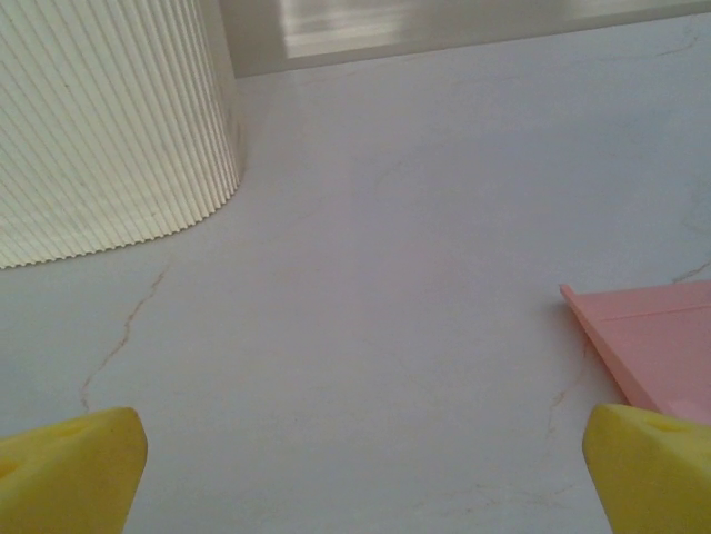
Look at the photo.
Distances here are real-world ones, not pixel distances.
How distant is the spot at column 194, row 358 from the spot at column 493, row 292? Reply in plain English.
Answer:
Between the spot at column 493, row 292 and the spot at column 194, row 358, the distance is 0.137 m.
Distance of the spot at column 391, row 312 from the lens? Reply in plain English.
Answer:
From the viewpoint of this photo, the spot at column 391, row 312 is 0.199 m away.
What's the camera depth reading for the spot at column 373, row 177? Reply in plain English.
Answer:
The spot at column 373, row 177 is at a depth of 0.268 m.
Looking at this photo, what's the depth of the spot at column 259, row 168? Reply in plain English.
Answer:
In this image, the depth of the spot at column 259, row 168 is roughly 0.281 m.
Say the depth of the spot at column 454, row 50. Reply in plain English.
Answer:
Measured from the camera, the spot at column 454, row 50 is 0.386 m away.
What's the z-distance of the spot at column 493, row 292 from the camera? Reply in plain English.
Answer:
Measured from the camera, the spot at column 493, row 292 is 0.203 m away.
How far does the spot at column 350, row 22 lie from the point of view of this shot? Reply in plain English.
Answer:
Looking through the camera, the spot at column 350, row 22 is about 0.392 m away.
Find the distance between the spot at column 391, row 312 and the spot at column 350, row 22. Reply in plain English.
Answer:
The distance from the spot at column 391, row 312 to the spot at column 350, row 22 is 0.309 m.
